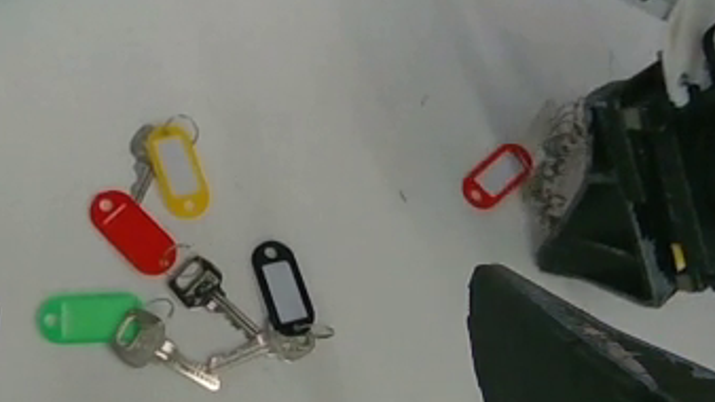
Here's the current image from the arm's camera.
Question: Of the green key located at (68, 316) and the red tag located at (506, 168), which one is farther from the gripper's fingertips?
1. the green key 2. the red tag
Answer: 2.

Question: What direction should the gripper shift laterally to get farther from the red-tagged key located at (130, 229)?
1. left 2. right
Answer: 2.

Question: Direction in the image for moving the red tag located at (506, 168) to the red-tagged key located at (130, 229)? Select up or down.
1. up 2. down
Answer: 2.

